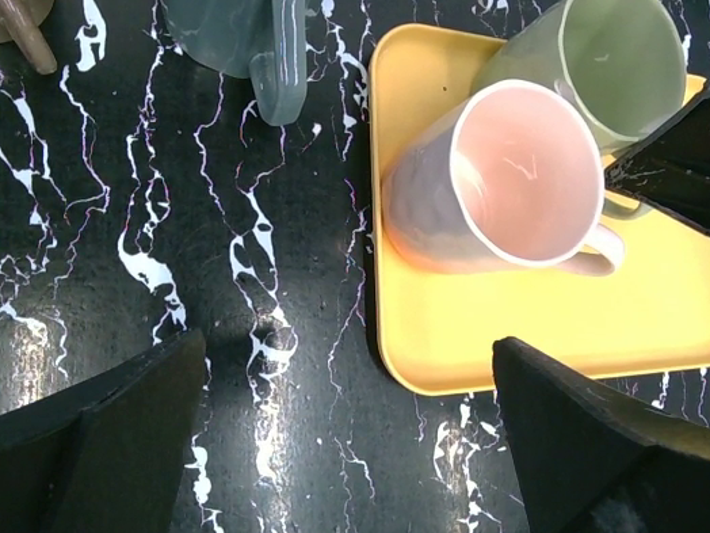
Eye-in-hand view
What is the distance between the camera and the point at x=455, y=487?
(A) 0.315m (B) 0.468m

(A) 0.315m

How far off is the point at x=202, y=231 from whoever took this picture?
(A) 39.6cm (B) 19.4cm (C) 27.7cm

(C) 27.7cm

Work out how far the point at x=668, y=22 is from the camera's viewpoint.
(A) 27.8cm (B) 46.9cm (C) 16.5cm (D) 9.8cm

(A) 27.8cm

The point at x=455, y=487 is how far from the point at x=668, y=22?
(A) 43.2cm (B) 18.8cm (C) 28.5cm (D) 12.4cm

(C) 28.5cm

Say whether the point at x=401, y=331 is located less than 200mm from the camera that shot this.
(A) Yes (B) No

(B) No

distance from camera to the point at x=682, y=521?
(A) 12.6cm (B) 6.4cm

(B) 6.4cm

